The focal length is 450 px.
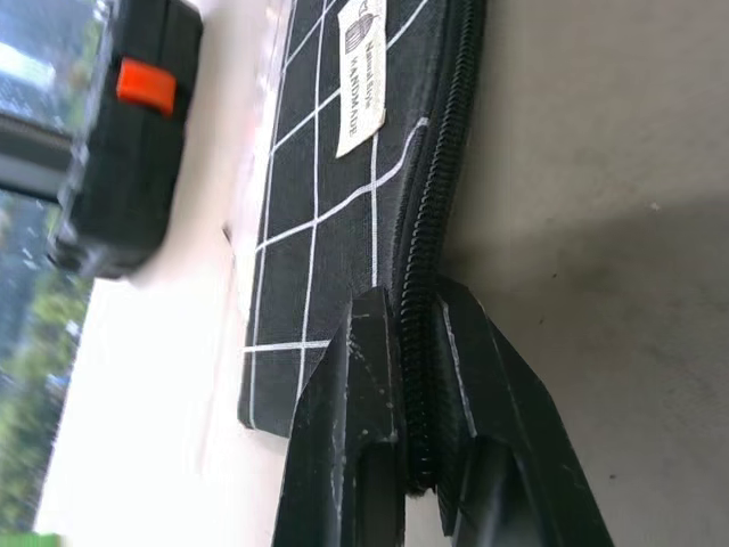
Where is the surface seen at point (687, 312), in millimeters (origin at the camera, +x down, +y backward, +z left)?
(6, -72, -52)

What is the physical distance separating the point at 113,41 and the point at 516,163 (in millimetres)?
346

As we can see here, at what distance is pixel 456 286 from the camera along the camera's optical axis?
82mm

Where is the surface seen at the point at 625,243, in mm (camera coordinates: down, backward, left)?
(-6, -80, -47)

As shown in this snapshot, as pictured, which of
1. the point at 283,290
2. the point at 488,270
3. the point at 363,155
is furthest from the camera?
the point at 283,290

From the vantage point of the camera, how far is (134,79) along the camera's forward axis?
328 millimetres

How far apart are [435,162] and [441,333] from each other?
0.04 metres

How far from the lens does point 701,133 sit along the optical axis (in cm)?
7.5

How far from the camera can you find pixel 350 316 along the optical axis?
7.5cm

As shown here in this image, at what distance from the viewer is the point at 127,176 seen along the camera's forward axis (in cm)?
32.2

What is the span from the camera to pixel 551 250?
8.9cm

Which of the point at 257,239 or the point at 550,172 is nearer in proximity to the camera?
the point at 550,172

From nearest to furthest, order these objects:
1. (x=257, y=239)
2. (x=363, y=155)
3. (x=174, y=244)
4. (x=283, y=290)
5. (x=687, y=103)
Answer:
(x=687, y=103) → (x=363, y=155) → (x=283, y=290) → (x=257, y=239) → (x=174, y=244)

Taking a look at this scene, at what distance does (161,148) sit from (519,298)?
1.083 feet

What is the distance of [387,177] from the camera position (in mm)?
115

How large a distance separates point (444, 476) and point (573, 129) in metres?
0.07

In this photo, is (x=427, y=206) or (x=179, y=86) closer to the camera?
(x=427, y=206)

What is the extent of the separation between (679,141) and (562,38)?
3.6 centimetres

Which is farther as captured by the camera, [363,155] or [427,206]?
[363,155]

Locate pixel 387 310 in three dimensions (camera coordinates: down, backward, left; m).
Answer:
(0.006, -0.076, -0.004)

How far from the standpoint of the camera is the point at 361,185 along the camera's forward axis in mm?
126

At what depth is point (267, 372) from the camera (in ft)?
0.52

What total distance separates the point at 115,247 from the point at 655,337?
0.35 meters
